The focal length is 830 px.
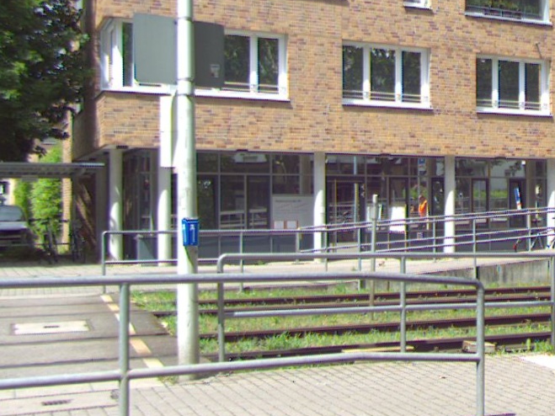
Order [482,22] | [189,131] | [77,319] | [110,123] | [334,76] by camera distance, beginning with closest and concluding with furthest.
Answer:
[189,131] < [77,319] < [110,123] < [334,76] < [482,22]

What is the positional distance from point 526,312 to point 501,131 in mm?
14120

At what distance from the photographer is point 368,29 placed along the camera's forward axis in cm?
2265

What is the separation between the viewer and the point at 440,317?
10358 millimetres

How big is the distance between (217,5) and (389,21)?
4785mm

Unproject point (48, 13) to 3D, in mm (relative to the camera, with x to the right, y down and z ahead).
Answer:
(-6085, -5148, 24281)

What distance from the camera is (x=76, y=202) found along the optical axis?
28300 millimetres

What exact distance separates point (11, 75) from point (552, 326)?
1488 centimetres

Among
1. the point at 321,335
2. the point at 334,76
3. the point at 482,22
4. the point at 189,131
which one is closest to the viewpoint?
the point at 189,131

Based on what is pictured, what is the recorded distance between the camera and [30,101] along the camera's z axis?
21.2m

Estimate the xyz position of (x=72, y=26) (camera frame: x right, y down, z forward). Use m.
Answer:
(-5.45, -4.80, 24.30)

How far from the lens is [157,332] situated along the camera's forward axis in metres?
8.82

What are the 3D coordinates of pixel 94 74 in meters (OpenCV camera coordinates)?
(-4.48, -3.27, 22.30)

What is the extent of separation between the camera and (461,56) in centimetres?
2365

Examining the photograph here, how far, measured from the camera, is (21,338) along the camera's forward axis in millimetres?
8708

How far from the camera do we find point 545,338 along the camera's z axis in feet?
25.5

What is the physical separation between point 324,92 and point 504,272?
27.1 ft

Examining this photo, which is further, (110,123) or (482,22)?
(482,22)

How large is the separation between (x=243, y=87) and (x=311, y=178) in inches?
114

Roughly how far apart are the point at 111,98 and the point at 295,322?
40.0ft

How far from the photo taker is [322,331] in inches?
374

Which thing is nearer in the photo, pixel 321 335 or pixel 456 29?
pixel 321 335

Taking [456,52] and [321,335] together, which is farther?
[456,52]
